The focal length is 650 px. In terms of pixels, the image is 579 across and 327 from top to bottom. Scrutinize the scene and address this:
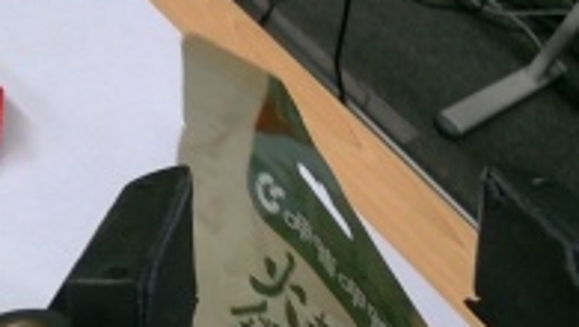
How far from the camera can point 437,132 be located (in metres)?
1.483

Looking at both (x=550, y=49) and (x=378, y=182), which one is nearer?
(x=378, y=182)

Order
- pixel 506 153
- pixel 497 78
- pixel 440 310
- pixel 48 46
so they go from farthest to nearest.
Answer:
pixel 497 78 → pixel 506 153 → pixel 48 46 → pixel 440 310

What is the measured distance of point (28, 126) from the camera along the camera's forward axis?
0.351 meters

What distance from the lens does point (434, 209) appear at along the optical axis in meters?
0.418

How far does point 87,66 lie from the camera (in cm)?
39.0

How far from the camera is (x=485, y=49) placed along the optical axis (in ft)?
5.715

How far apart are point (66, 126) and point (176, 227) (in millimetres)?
296

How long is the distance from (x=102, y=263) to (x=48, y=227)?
264mm

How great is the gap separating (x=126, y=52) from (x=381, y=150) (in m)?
0.180

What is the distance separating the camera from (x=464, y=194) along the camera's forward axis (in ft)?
4.533

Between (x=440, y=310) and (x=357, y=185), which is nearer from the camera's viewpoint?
(x=440, y=310)

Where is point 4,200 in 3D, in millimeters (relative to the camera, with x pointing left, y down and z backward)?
(142, 19, -319)

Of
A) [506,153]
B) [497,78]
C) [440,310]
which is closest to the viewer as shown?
[440,310]

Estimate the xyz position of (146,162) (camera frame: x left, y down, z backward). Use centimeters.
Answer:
(7.9, -0.1, -35.8)

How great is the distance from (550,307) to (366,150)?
0.356m

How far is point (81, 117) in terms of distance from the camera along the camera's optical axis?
36.5cm

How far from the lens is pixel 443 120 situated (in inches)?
58.07

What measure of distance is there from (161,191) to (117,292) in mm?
27

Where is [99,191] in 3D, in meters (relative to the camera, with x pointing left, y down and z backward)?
(0.100, 0.015, -0.338)

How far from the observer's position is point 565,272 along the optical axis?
0.250 feet
